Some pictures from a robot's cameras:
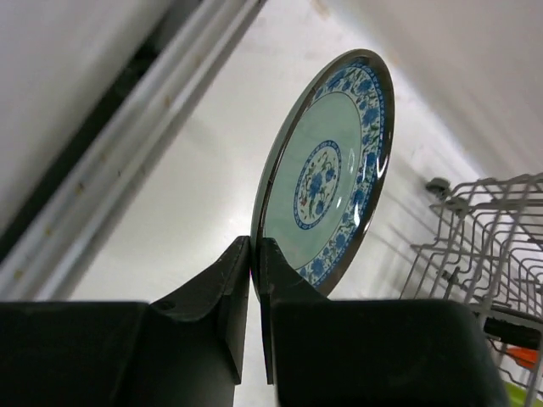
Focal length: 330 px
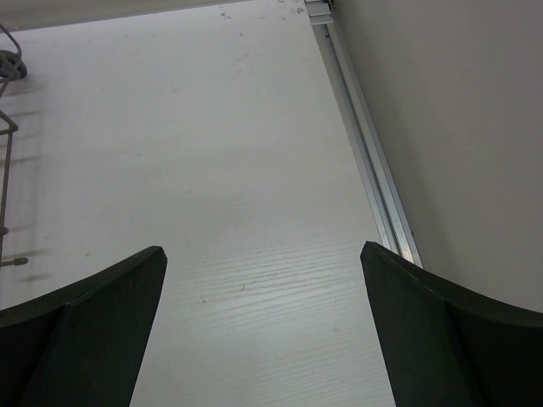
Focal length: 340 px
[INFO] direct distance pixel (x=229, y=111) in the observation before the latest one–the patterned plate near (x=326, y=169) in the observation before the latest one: 20.4 centimetres
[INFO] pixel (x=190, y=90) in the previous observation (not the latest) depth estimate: 36.1 centimetres
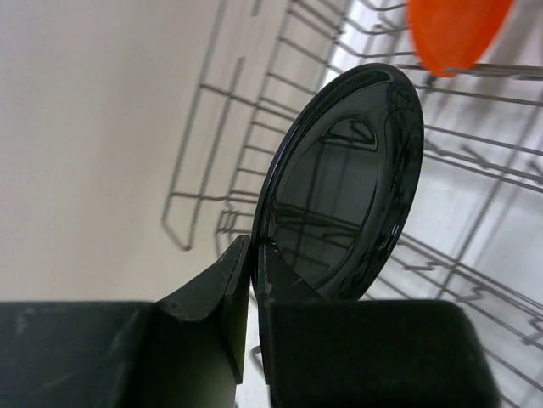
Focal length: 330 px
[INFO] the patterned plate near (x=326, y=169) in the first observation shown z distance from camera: 19.7 centimetres
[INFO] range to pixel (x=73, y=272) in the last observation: 46.5 centimetres
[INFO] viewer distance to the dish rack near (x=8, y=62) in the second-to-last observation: 38.7 centimetres
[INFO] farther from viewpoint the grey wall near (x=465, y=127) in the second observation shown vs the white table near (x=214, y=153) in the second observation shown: the white table
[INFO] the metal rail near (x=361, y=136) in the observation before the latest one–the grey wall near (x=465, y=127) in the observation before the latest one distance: 12.8 centimetres
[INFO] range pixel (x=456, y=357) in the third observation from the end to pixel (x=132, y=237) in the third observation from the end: 32.8 centimetres
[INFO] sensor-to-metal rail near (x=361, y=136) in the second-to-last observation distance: 39.6 centimetres
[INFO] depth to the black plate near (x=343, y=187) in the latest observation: 19.5 centimetres
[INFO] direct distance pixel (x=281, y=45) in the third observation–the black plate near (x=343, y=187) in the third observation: 28.1 centimetres
